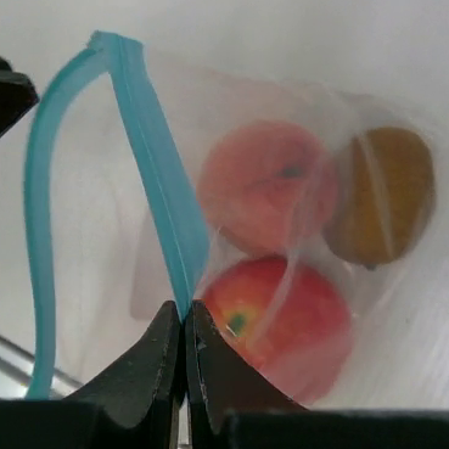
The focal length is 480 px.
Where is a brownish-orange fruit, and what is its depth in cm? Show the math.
Position in the image: (386, 167)
Edge pixels: (370, 267), (396, 128)
Span in pixels = sqrt((396 - 370)**2 + (267 - 128)**2) = 141 px
True span ~ 7.7 cm
Depth = focal length * true span / span in pixels = 480 * 7.7 / 141 = 26.2 cm
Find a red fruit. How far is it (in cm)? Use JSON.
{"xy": [267, 181], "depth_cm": 27.0}
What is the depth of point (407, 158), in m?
0.256
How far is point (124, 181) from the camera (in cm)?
31.9
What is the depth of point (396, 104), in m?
0.262
